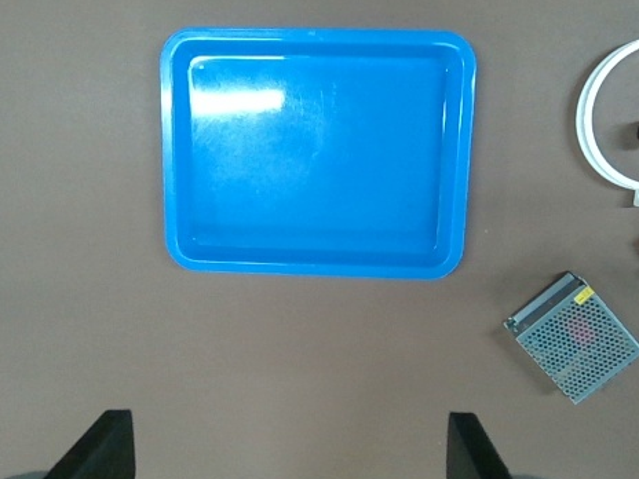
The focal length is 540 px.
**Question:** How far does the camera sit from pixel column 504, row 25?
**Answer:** 570 mm

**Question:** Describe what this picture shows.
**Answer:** An empty blue tray, a perforated metal box with a yellow label and part of a white ring lie on a grey-brown surface, with two dark gripper fingers at the bottom edge.

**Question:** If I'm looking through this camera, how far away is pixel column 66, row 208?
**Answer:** 634 mm

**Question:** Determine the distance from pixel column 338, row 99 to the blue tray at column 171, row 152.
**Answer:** 193 mm

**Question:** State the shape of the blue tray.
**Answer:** Rectangle with rounded corners

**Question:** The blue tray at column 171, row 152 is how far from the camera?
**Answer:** 590 mm

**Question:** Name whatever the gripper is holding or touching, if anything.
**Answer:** Nothing

